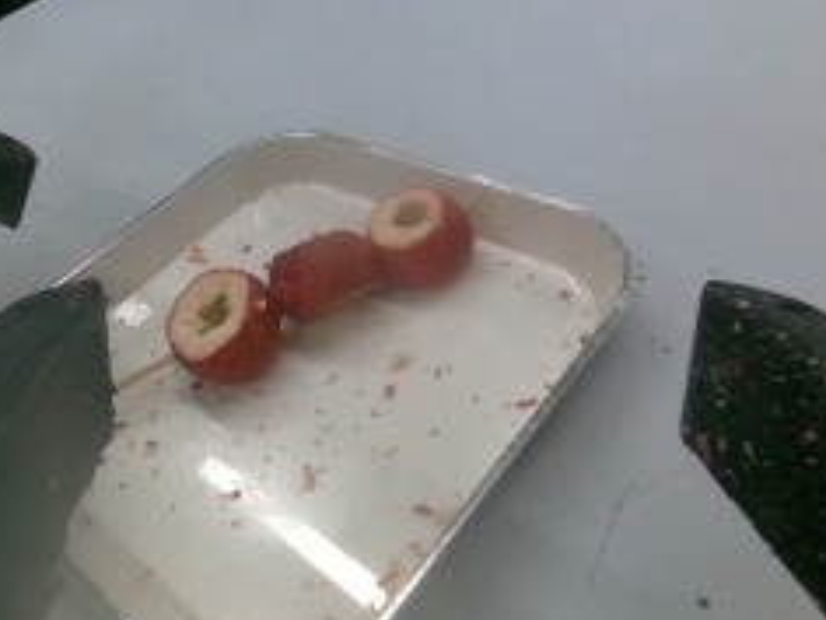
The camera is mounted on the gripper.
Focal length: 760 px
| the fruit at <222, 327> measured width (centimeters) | 3.1 |
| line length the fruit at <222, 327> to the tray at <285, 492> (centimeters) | 4.5 |
